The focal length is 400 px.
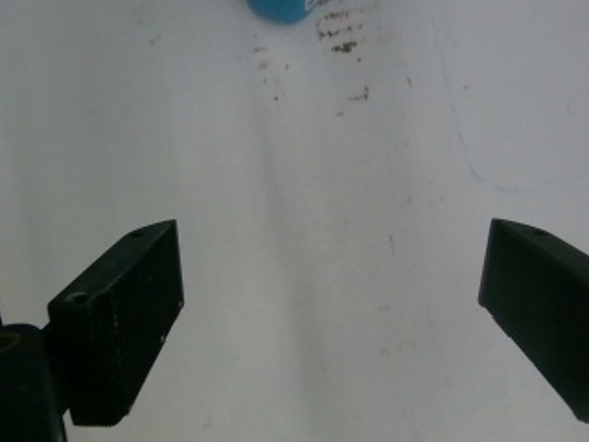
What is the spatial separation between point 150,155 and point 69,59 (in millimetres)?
75

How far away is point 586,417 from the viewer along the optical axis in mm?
72

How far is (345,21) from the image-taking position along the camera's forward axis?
0.839ft

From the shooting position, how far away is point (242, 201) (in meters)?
0.246

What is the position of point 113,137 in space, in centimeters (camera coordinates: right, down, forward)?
(-10.9, -5.0, 24.0)

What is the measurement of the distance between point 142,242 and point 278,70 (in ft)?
0.632

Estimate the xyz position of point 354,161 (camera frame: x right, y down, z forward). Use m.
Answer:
(0.038, -0.038, 0.254)

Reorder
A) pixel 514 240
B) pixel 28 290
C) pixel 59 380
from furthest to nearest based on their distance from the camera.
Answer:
pixel 28 290, pixel 514 240, pixel 59 380

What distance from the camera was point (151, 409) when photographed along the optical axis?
0.237 metres

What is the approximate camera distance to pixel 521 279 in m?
0.088

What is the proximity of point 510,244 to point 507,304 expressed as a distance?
15 mm

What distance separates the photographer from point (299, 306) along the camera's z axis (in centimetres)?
24.7

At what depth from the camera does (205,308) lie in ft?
0.794

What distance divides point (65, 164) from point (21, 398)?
0.219 metres

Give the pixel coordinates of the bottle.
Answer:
(280, 8)

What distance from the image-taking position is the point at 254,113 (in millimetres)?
248

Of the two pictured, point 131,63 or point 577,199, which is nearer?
point 131,63

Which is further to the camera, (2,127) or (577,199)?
(577,199)
